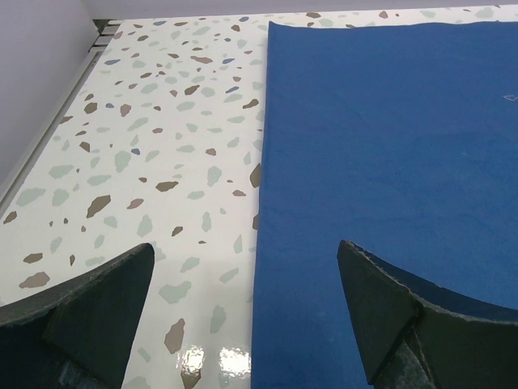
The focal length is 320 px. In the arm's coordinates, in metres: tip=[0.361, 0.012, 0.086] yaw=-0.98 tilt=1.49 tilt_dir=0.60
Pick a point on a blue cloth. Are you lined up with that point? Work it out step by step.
Blue cloth: pixel (391, 150)
Where the gripper would land, going straight down: (260, 301)
Offset right in the picture ≈ 0.115 m
Offset up in the picture ≈ 0.128 m
Picture right, in the arm's axes = (cos(yaw), sin(yaw)) = (cos(-0.98), sin(-0.98)) = (0.557, -0.830)
Picture up, in the arm's axes = (-sin(yaw), cos(yaw)) = (0.830, 0.557)
Move = offset right * picture right + offset up * picture up = 0.115 * (0.557, -0.830) + 0.128 * (0.830, 0.557) = (0.170, -0.024) m
New position = tip + move = (0.361, 0.012) + (0.170, -0.024) = (0.531, -0.012) m
Length of the move = sqrt(0.170^2 + (-0.024)^2) = 0.172 m
Lined up (within 0.02 m)? 0.172 >= 0.02, so no
